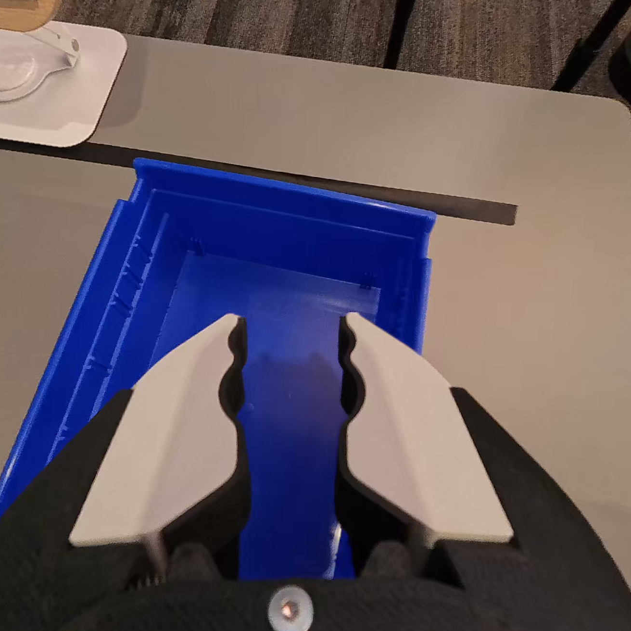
<question>Does the grey table at (535,329) lie farther from the camera than the white stand at (5,79)?</question>
<answer>No</answer>
<question>Tell me how far into the scene the spot at pixel (338,551) sits, measured from the camera.</question>
<answer>274 mm</answer>
<question>the camera and the spot at pixel (410,507) more than 50 mm apart?</question>
<answer>Yes</answer>
<question>Guess how far the spot at pixel (336,69) is from the lens.</question>
<answer>454 mm</answer>
<question>What's the depth to the spot at pixel (140,233)?</question>
<answer>284 mm</answer>
